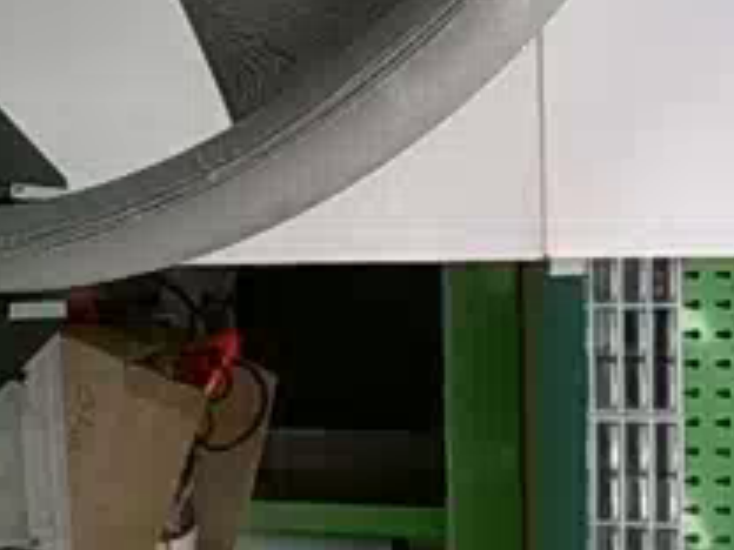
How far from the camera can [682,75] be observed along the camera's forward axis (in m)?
0.419

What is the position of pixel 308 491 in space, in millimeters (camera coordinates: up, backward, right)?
(-407, -1446, -109)

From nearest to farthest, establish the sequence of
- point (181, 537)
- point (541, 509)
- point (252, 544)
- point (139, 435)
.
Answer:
point (541, 509), point (139, 435), point (181, 537), point (252, 544)

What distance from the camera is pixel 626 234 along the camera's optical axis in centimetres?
43.1

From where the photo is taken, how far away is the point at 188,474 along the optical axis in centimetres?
99.5

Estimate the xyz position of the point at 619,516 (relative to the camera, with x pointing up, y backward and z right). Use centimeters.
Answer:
(-36.3, -115.1, 37.9)

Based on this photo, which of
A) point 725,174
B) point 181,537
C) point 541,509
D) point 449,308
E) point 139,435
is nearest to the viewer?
point 725,174

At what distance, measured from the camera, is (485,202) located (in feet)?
1.446

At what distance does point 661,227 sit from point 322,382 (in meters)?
1.024

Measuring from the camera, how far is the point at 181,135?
46.5 cm

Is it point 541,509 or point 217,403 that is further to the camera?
point 217,403

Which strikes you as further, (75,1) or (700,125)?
(75,1)

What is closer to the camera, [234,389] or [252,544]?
[234,389]

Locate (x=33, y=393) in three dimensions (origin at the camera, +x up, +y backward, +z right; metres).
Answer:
(-0.125, -0.808, -0.352)

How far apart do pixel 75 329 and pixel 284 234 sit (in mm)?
517

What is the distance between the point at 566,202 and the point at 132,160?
263mm

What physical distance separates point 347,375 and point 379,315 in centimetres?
12.6

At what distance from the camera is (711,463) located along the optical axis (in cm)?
129.1

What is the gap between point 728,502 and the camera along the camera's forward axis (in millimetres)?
1289

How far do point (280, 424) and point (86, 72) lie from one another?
1.033 m

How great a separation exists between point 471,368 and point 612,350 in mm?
633

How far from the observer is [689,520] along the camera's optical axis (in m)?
1.300

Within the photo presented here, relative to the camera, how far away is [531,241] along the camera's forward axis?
439 millimetres
